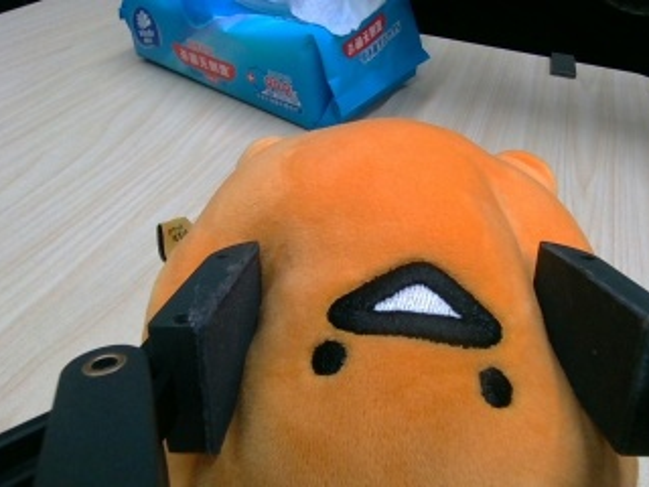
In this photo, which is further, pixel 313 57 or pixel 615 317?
pixel 313 57

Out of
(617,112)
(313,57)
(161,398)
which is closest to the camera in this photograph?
(161,398)

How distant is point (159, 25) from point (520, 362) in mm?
337

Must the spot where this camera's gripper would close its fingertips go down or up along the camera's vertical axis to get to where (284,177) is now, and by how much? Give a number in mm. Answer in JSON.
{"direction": "up", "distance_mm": 22}

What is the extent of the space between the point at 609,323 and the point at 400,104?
0.276 m

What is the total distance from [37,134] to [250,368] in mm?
281

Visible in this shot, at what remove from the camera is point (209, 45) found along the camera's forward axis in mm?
297

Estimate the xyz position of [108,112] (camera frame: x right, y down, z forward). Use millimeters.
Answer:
(-146, -89, 310)

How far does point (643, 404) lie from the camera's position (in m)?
0.063

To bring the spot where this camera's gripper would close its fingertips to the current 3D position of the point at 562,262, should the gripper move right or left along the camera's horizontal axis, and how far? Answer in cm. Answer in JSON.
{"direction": "right", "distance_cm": 2.7}

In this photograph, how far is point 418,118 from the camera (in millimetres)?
305

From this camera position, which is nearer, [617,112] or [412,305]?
[412,305]

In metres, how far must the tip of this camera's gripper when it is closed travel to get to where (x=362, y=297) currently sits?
0.032

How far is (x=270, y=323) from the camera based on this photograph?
86mm

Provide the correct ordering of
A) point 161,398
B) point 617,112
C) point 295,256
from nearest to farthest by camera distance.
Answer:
1. point 161,398
2. point 295,256
3. point 617,112

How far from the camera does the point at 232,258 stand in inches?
3.37

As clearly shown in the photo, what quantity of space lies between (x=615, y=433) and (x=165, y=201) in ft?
0.742

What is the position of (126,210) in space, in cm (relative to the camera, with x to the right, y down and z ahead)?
(-10.3, -1.8, 23.9)

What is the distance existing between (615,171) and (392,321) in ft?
0.839

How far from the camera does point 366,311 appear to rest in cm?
8.2

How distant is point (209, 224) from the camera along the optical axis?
0.101m

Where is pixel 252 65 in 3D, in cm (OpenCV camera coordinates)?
(-4.5, -11.3, 28.4)

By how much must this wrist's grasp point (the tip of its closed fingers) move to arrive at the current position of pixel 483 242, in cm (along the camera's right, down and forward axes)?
(1.3, -0.8, -2.9)

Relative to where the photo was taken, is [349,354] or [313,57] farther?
[313,57]

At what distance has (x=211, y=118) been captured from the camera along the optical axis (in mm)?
304

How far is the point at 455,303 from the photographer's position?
0.264 feet

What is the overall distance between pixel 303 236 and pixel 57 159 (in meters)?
0.242
